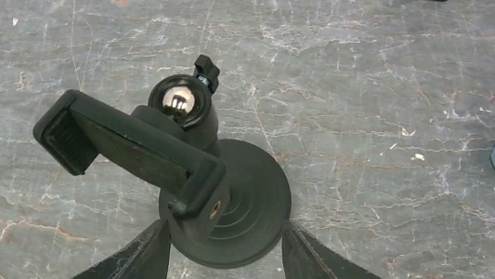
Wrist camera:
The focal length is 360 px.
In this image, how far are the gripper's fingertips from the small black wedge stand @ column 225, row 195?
1.7 centimetres.
